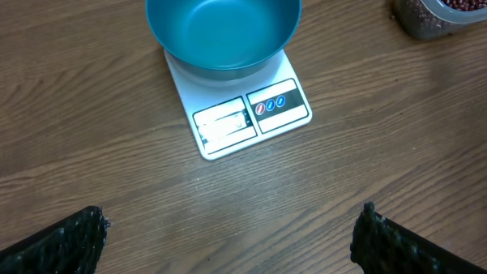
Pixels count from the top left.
What's the fingertip-to-target distance if the target is the blue bowl located at (224, 23)? No need to be exact.
Answer: 12 inches
Left of the end effector or right of it, where's the white scale located at (244, 110)?
Answer: Right
Along the viewing direction, how far away is the white scale located at (244, 110)? No need to be exact.
Answer: 13 inches
